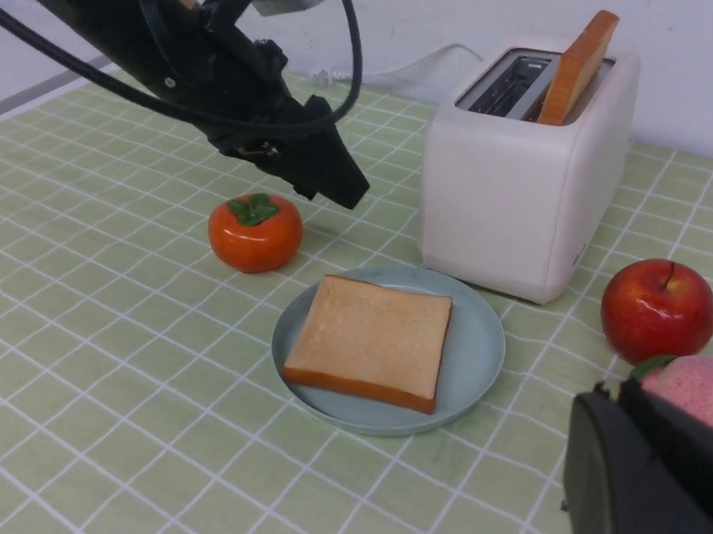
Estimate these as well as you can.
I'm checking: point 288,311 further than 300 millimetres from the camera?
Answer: yes
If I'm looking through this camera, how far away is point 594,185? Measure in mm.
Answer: roughly 549 millimetres
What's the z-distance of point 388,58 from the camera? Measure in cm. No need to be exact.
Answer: roughly 99 centimetres
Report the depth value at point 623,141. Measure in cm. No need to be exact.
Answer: roughly 64 centimetres
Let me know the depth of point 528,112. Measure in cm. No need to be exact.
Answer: roughly 54 centimetres
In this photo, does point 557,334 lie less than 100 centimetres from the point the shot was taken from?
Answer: yes
